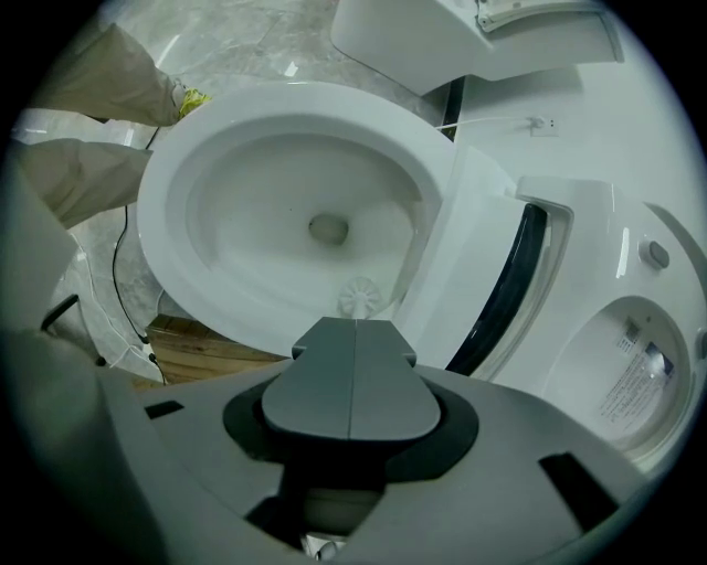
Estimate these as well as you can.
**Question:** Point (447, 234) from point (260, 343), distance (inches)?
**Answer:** 12.4 inches

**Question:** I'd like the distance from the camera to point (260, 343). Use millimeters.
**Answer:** 219 millimeters

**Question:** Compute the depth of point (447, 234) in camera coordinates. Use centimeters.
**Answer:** 21.6 centimeters

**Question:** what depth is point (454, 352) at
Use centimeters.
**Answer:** 21.5 centimeters

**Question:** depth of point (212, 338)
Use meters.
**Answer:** 0.517 meters

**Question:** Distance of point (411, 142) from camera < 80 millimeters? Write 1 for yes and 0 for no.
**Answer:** 0

